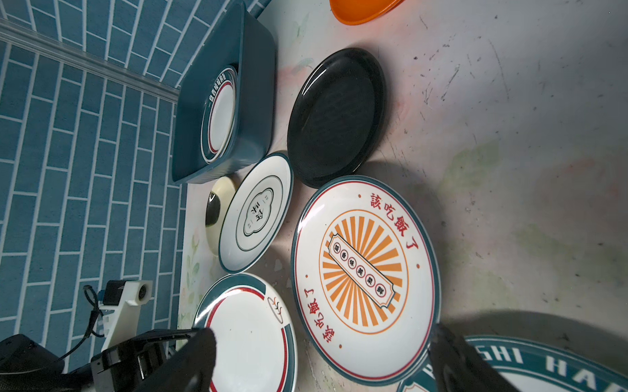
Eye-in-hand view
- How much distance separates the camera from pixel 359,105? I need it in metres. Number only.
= 0.258
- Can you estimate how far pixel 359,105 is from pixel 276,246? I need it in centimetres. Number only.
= 22.0
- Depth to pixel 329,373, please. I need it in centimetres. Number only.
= 25.2
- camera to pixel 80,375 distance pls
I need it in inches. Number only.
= 10.6
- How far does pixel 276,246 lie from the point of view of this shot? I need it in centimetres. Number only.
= 35.2
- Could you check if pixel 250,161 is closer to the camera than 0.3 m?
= No
